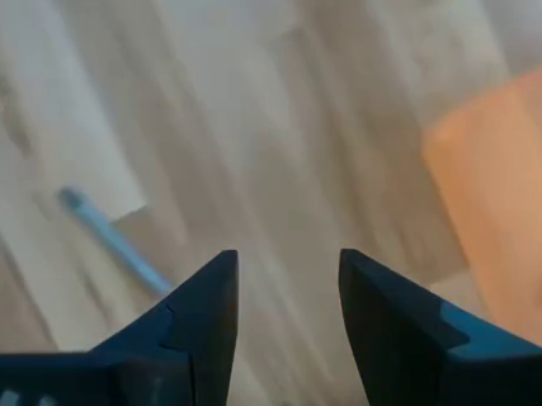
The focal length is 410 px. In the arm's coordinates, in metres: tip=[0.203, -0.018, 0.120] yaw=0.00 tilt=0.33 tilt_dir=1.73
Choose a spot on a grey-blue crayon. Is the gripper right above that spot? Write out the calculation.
Grey-blue crayon: pixel (74, 199)
Going straight down, the gripper lands at: (285, 219)
Gap right in the image ≈ -0.125 m
Gap up in the image ≈ 0.011 m
Image right, in the arm's axes = (cos(yaw), sin(yaw)) = (cos(0.00), sin(0.00)) = (1.000, 0.000)
Image up, in the arm's axes = (-sin(yaw), cos(yaw)) = (0.000, 1.000)
Move = gap right × image right + gap up × image up = -0.125 × (1.000, 0.000) + 0.011 × (0.000, 1.000) = (-0.125, 0.011) m
Target = tip + move = (0.203, -0.018) + (-0.125, 0.011) = (0.078, -0.007) m
Length of the move = √((-0.125)² + 0.011²) = 0.125 m
Lined up (within 0.02 m)? 0.125 ≥ 0.02, so no
